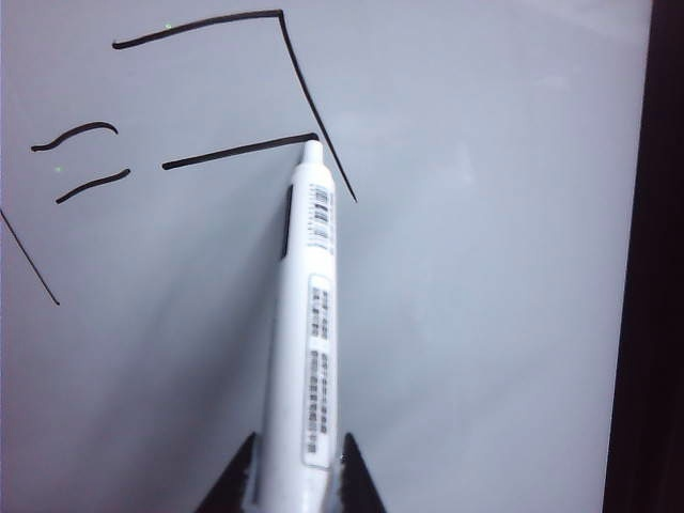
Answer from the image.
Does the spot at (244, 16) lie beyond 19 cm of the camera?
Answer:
No.
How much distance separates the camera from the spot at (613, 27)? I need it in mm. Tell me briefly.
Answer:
The spot at (613, 27) has a depth from the camera of 136 mm.
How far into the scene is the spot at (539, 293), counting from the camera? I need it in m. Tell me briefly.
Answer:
Relative to the camera, the spot at (539, 293) sits at a depth of 0.184 m.
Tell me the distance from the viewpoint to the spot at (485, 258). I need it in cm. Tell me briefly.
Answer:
From where the picture was taken, the spot at (485, 258) is about 18.0 cm away.
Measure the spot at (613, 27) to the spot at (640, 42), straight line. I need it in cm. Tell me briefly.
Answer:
distance from the spot at (613, 27) to the spot at (640, 42) is roughly 0.9 cm
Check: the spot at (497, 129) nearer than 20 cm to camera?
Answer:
Yes.
